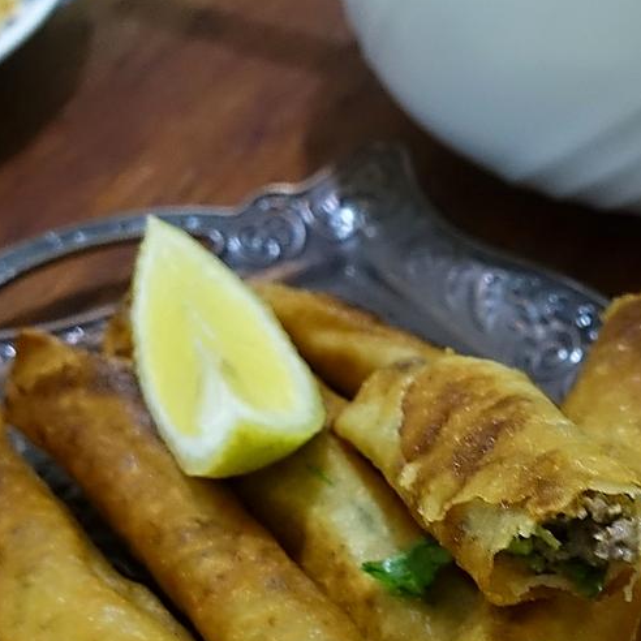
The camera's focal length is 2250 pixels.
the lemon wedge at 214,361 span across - 0.027 m
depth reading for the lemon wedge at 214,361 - 0.397 m
